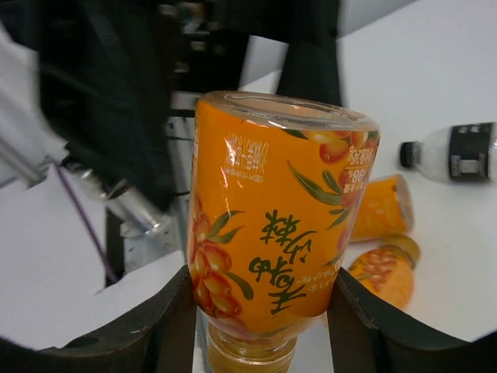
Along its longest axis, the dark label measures 61 mm.
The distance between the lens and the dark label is 382 mm.
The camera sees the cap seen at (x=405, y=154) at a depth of 440 mm.
